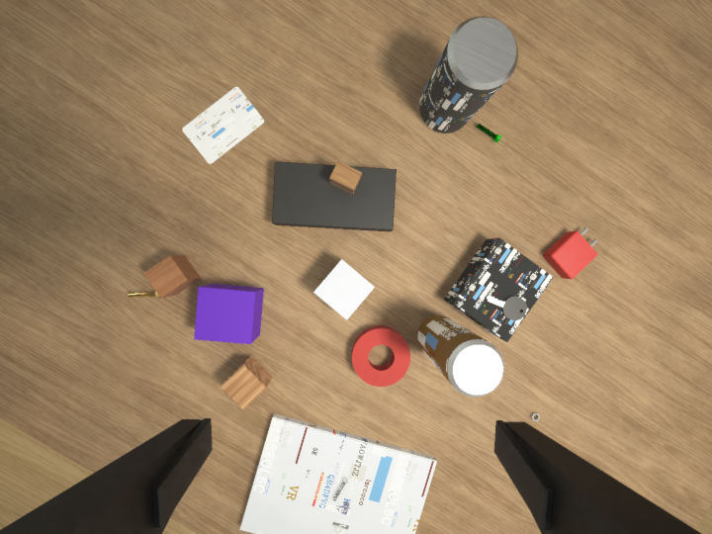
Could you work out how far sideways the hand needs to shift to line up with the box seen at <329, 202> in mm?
left: 29 millimetres
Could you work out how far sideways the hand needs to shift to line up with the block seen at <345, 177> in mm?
left: 10 millimetres
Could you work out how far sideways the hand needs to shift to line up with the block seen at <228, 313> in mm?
left: 140 millimetres
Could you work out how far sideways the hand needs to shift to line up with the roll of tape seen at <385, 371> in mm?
right: 37 millimetres
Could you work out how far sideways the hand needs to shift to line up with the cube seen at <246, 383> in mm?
left: 124 millimetres
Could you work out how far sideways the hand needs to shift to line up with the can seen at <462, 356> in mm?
right: 96 millimetres
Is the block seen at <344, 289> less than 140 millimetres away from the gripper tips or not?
no
